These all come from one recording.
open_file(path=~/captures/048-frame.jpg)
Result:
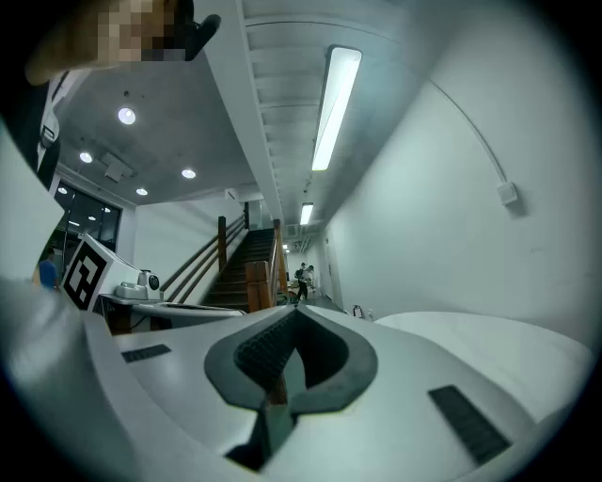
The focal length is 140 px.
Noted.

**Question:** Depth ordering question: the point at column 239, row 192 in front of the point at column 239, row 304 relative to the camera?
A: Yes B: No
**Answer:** B: No

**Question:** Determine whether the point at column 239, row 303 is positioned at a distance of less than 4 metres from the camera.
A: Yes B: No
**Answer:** A: Yes

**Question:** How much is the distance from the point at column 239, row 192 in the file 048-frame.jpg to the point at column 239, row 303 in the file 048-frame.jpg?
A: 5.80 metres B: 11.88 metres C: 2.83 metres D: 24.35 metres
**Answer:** A: 5.80 metres

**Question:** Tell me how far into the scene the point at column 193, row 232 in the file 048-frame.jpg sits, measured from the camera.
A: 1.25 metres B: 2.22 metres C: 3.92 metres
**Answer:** B: 2.22 metres

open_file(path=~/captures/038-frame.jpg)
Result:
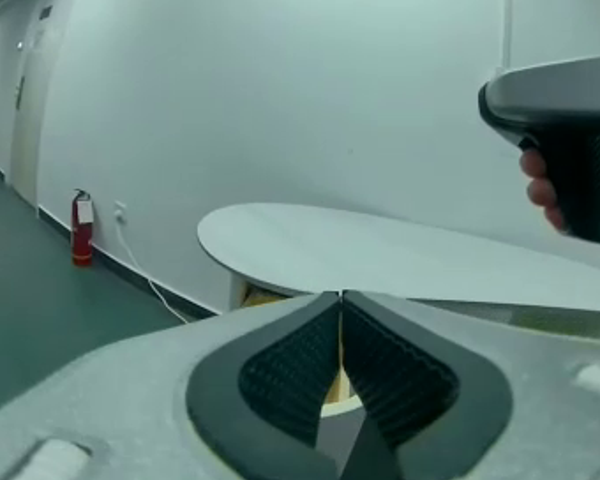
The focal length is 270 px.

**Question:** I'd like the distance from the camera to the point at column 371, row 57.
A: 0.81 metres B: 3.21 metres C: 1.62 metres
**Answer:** A: 0.81 metres

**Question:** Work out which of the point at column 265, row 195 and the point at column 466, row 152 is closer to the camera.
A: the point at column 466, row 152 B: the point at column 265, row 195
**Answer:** A: the point at column 466, row 152

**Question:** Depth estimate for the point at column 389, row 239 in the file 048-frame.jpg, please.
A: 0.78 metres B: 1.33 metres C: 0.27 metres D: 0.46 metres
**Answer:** B: 1.33 metres

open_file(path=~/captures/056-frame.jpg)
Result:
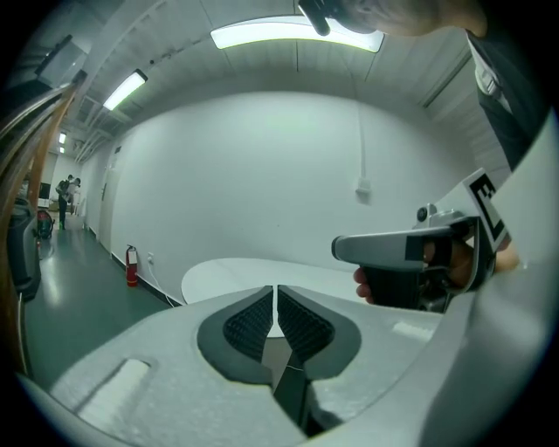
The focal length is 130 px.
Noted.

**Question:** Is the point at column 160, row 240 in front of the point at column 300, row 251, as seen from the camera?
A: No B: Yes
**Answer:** A: No

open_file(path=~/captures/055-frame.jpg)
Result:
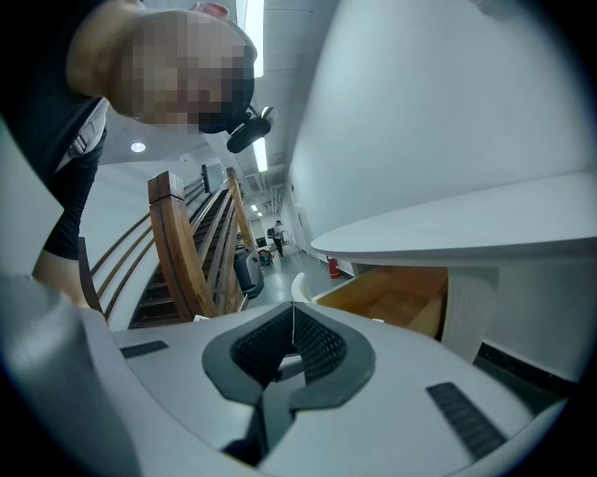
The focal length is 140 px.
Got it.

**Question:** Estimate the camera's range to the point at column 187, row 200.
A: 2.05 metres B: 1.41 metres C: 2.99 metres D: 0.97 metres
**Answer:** C: 2.99 metres

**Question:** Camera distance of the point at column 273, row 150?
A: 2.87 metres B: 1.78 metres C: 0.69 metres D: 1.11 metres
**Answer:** A: 2.87 metres

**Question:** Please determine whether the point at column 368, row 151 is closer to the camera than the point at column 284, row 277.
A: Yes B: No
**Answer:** A: Yes

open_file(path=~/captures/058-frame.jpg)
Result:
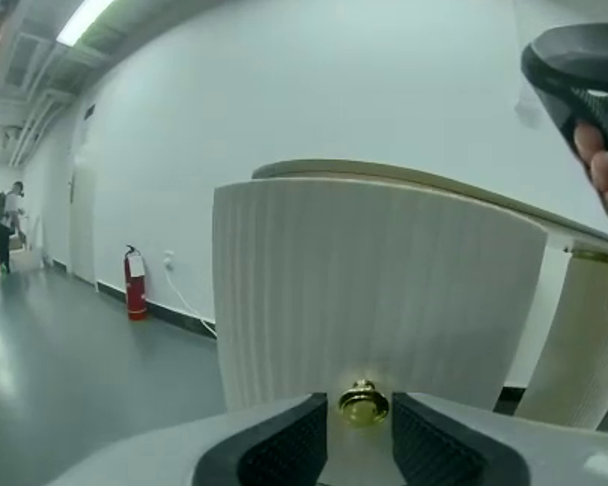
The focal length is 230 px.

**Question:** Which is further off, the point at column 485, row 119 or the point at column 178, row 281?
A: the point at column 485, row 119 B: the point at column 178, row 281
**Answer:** B: the point at column 178, row 281

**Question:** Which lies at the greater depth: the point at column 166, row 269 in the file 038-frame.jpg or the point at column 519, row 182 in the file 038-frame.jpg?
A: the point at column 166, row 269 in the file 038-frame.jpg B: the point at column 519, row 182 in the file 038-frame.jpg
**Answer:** A: the point at column 166, row 269 in the file 038-frame.jpg

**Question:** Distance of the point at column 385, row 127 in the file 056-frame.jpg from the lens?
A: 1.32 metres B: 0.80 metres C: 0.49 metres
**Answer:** B: 0.80 metres

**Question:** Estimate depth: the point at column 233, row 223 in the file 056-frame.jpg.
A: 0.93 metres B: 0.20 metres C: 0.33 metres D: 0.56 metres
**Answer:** A: 0.93 metres

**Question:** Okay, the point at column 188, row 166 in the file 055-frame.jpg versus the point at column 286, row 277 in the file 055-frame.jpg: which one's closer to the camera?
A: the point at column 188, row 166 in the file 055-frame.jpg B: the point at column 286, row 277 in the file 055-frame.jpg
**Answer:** B: the point at column 286, row 277 in the file 055-frame.jpg

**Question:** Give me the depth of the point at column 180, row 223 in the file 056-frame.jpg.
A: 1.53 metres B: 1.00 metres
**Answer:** B: 1.00 metres

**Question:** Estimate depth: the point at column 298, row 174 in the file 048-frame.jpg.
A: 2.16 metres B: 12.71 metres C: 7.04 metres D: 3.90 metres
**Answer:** A: 2.16 metres

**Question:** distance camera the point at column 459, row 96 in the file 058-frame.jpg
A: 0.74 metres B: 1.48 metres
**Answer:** A: 0.74 metres

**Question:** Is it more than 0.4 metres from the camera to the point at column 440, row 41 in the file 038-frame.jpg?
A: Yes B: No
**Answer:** A: Yes

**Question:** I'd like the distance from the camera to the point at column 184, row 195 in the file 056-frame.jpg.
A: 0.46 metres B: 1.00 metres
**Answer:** B: 1.00 metres

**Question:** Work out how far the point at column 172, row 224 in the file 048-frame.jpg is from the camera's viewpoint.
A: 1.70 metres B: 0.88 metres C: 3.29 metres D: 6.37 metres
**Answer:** A: 1.70 metres

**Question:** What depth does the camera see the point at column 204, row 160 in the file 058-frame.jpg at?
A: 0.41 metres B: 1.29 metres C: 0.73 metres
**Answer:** B: 1.29 metres

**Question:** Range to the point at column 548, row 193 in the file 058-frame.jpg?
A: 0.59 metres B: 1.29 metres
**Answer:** A: 0.59 metres

